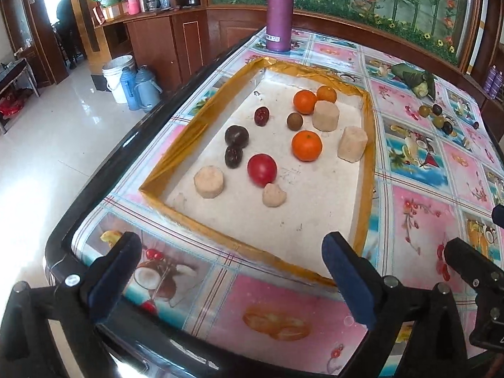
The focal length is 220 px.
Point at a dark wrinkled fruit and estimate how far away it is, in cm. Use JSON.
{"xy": [235, 135], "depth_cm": 24.3}
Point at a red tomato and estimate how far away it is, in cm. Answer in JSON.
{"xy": [261, 168], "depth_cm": 20.6}
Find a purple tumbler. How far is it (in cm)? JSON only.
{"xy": [283, 27], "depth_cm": 42.3}
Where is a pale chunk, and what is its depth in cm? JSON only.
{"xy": [354, 138], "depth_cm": 21.7}
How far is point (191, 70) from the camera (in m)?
1.471
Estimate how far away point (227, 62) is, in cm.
40.2
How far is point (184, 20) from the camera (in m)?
1.179
